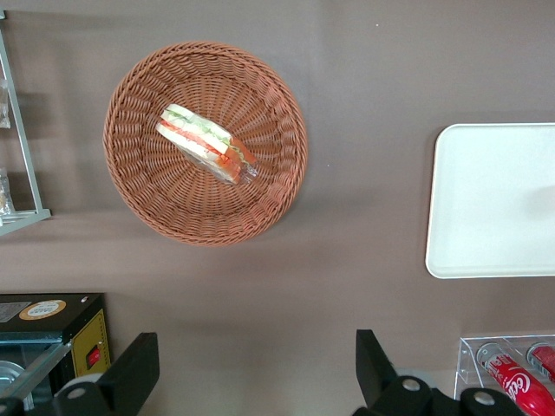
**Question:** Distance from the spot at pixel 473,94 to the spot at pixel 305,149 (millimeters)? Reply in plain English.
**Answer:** Approximately 289 mm.

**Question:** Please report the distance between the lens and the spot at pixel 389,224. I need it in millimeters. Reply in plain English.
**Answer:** 575 mm from the camera.

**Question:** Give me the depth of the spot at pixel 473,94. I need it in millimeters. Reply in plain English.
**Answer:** The depth is 530 mm.

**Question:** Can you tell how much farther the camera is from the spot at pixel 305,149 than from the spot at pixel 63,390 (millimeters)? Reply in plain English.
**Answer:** Roughly 387 mm farther from the camera.

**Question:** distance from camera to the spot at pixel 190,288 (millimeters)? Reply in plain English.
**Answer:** Close to 596 mm.

